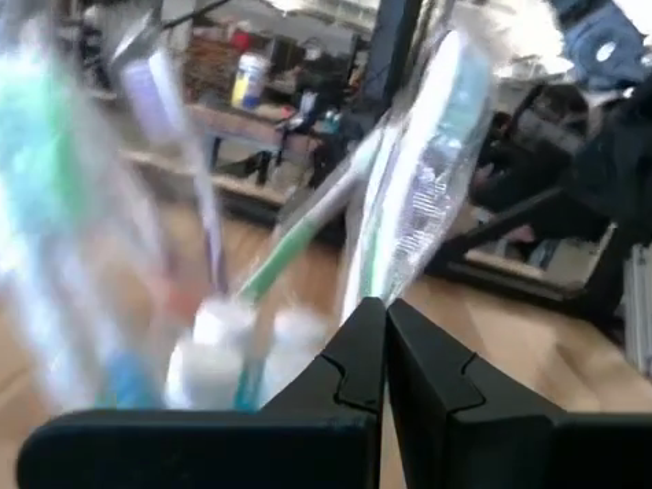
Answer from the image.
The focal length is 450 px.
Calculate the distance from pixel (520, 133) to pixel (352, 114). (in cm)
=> 21.6 cm.
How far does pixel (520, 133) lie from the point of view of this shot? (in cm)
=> 34.1 cm.
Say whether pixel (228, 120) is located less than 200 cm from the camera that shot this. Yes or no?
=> Yes.
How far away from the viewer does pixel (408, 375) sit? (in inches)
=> 3.1 in.
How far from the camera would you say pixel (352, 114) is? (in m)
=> 0.508 m.
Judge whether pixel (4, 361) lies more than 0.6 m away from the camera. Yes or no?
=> No.
